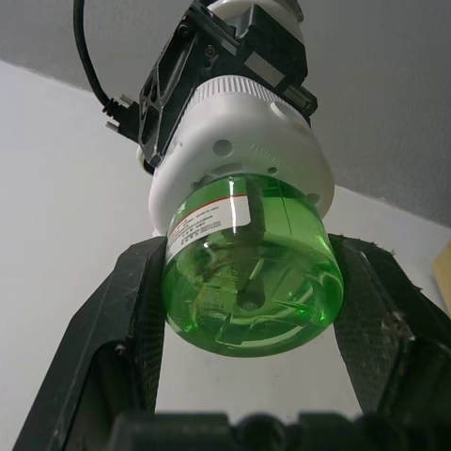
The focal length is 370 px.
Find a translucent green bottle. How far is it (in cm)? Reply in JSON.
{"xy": [253, 279], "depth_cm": 8.3}
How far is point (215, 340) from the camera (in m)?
0.092
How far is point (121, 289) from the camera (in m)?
0.074
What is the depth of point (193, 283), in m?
0.082
